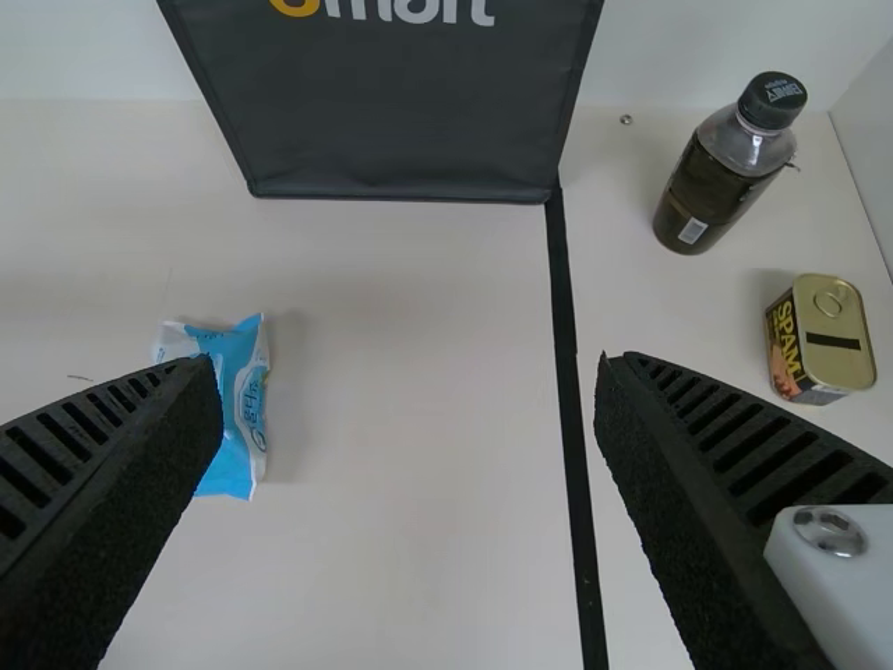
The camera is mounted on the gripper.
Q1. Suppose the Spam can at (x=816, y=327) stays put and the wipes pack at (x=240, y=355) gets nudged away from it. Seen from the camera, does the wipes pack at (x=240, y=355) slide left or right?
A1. left

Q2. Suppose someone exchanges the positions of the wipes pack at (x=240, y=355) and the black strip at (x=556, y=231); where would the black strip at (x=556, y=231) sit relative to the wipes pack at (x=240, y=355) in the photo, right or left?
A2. left

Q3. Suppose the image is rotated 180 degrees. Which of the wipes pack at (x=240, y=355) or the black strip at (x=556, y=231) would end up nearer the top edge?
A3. the wipes pack

